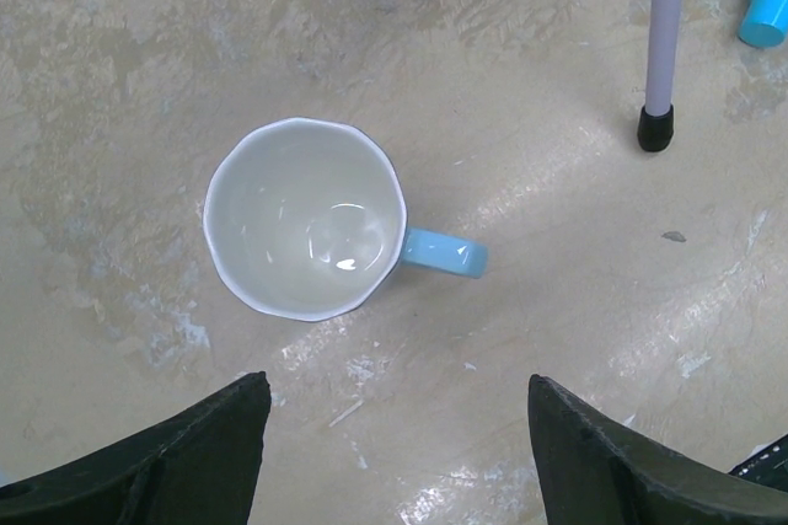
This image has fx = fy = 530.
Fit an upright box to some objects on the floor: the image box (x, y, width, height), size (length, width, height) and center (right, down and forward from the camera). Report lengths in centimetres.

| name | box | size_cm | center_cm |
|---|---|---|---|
| black plastic part | [637, 106, 38, 46] | [2.0, 1.7, 2.5] | [15.0, -7.6, 30.2] |

